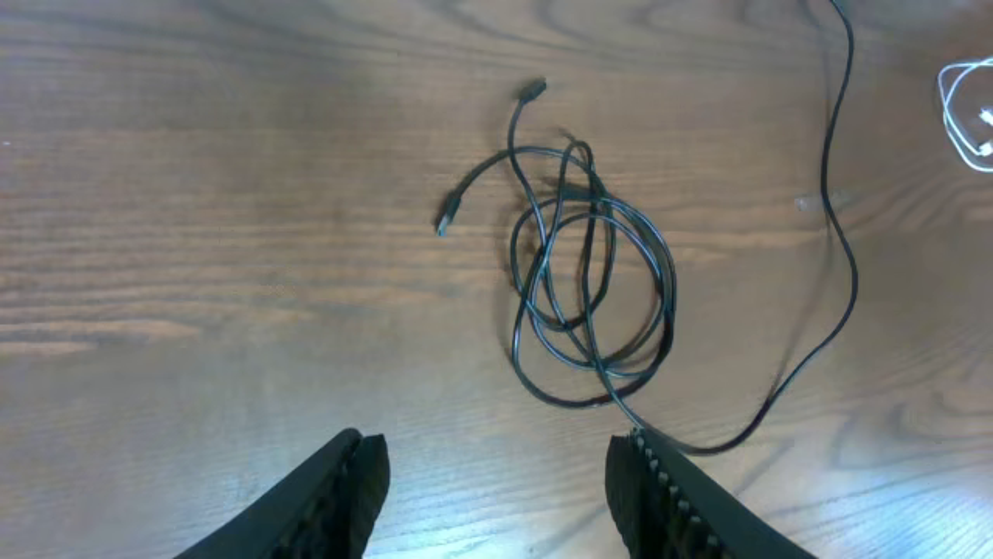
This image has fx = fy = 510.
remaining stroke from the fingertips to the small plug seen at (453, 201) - 12.4 inches.
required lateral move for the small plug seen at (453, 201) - Left.
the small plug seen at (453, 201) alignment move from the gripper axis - 1.5 inches to the left, then 1.9 inches down.
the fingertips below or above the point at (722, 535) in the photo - Above.
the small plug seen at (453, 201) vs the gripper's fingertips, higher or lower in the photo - Higher.
